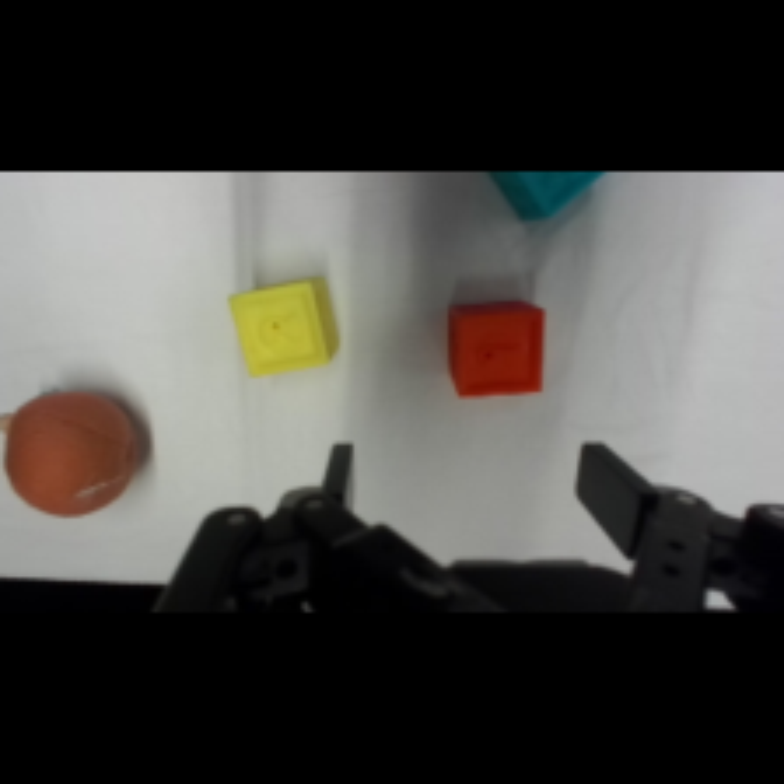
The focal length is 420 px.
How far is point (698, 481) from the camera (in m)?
0.36
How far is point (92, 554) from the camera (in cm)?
40.6
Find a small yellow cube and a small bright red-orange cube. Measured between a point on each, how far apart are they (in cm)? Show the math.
Small yellow cube: at (285, 327), depth ≈ 28.1 cm
Small bright red-orange cube: at (498, 348), depth ≈ 28.0 cm
Offset across the image ≈ 14.2 cm
Depth offset = 28.1 - 28.0 = 0.1 cm
Straight-line distance = sqrt(offset across the image^2 + depth offset^2) = sqrt(14.2^2 + 0.1^2) = 14.2 cm
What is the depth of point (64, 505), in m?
0.30
